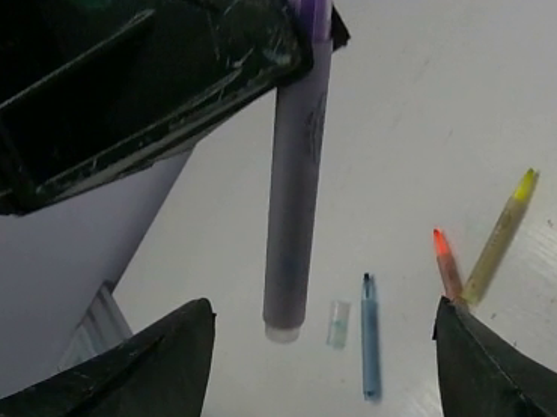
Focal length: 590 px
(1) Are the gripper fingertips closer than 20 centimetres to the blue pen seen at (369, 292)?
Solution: No.
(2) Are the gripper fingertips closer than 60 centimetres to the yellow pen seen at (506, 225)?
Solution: Yes.
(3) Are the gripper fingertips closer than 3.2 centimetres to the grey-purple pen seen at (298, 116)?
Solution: No.
